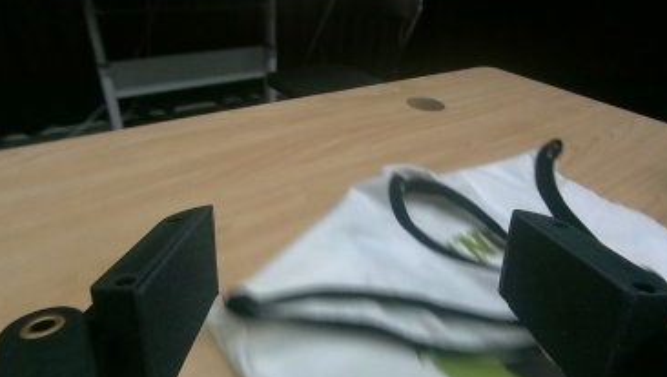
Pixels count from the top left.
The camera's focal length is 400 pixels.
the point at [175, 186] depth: 31.4 centimetres
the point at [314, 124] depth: 43.5 centimetres
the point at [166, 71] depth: 170.4 centimetres
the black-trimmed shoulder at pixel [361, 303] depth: 21.6 centimetres
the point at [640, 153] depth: 43.3 centimetres
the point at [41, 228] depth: 25.8 centimetres
